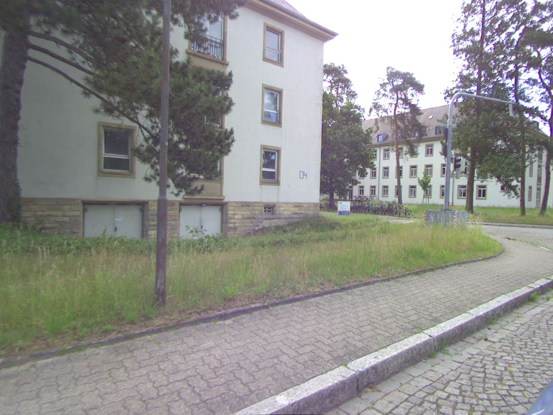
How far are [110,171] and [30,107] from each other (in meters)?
3.55

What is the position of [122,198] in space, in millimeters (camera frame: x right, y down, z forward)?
(-6871, -387, 15744)

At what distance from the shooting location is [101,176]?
15.2 m

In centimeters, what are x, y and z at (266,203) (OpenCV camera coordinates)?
(-53, -21, 2047)

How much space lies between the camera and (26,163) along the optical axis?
44.9ft

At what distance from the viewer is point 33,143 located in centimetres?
1375

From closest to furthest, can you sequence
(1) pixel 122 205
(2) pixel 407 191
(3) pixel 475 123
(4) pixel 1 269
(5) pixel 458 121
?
1. (4) pixel 1 269
2. (1) pixel 122 205
3. (5) pixel 458 121
4. (3) pixel 475 123
5. (2) pixel 407 191

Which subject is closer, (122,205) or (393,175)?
(122,205)

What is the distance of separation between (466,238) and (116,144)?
56.4 ft

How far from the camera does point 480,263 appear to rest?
24.2ft

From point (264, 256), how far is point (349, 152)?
28895 millimetres

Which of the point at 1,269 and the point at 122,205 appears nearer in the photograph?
the point at 1,269

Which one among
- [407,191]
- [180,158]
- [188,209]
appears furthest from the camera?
[407,191]

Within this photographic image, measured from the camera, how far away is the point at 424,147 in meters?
58.9

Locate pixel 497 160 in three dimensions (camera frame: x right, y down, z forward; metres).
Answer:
(16.67, -3.38, 25.02)

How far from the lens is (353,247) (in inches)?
321

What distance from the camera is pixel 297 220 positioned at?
21.2 meters

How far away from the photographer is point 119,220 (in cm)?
1609

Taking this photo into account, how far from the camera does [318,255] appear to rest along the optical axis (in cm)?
697

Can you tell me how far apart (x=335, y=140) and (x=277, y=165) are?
14386 millimetres

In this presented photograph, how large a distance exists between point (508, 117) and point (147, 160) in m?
26.7

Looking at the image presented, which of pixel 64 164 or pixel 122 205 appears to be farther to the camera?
pixel 122 205

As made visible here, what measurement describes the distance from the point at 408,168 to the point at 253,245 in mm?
59669
